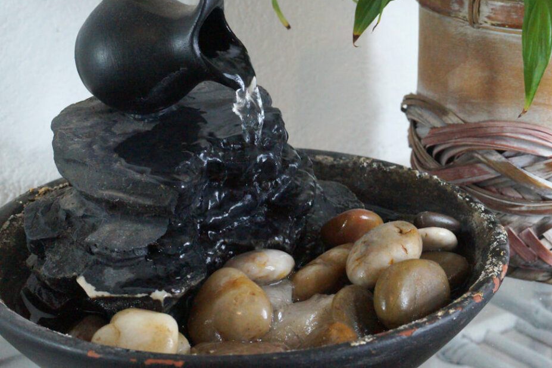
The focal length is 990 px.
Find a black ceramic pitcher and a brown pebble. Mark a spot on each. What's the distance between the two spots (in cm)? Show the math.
Black ceramic pitcher: pixel (160, 41), depth ~ 50.6 cm
Brown pebble: pixel (237, 348), depth ~ 46.6 cm
Offset in the image plane ~ 15.4 cm
Depth offset = 50.6 - 46.6 = 4.0 cm
Straight-line distance = sqrt(offset in the image plane**2 + depth offset**2) = sqrt(15.4**2 + 4.0**2) = 15.9 cm
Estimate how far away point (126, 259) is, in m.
0.476
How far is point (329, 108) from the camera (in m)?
0.812
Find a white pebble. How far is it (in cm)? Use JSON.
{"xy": [140, 331], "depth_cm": 45.7}
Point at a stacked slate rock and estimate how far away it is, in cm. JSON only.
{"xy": [162, 202], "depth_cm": 48.0}
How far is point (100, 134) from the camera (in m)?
0.511
